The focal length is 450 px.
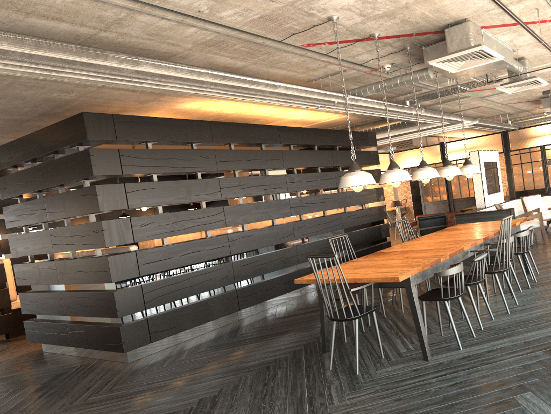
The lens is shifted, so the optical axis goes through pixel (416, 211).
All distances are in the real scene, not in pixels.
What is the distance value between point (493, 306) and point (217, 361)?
300 cm

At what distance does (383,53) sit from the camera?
5.29 meters

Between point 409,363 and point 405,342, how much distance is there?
52cm

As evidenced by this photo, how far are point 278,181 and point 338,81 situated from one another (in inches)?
73.3

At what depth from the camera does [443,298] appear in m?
3.98

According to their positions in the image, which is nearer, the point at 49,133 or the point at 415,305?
the point at 415,305

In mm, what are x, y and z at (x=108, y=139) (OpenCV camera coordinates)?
(-3391, -784, 4907)

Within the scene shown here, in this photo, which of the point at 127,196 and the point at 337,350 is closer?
the point at 337,350

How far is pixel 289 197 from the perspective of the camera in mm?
18526

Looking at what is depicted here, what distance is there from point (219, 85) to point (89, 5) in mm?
1240

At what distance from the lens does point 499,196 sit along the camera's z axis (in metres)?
10.9

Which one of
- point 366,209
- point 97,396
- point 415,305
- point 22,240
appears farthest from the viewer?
point 366,209

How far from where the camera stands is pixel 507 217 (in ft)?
15.8

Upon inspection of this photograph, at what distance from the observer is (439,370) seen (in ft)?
11.8

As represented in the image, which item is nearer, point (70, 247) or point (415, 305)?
point (415, 305)

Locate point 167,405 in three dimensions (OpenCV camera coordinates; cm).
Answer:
(-204, 157, 365)

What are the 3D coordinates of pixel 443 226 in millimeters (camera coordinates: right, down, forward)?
(618, 343, 10538)

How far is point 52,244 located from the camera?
17.6 feet

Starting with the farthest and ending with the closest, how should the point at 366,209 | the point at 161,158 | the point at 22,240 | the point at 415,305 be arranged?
the point at 366,209 > the point at 22,240 > the point at 161,158 > the point at 415,305

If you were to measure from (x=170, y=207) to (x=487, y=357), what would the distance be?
34.1 ft

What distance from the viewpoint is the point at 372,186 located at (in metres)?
14.1

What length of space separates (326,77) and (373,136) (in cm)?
344

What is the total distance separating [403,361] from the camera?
388 centimetres
